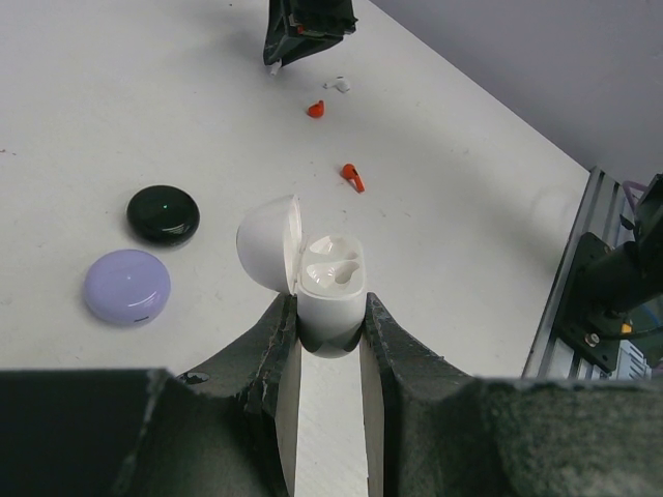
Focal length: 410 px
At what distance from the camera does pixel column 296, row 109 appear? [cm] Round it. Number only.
44
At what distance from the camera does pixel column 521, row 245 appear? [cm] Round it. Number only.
46
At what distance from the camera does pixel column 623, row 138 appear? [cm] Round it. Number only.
63
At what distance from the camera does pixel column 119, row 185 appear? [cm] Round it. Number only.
31
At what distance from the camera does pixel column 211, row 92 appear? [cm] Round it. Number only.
40
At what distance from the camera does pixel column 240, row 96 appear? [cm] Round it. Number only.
42
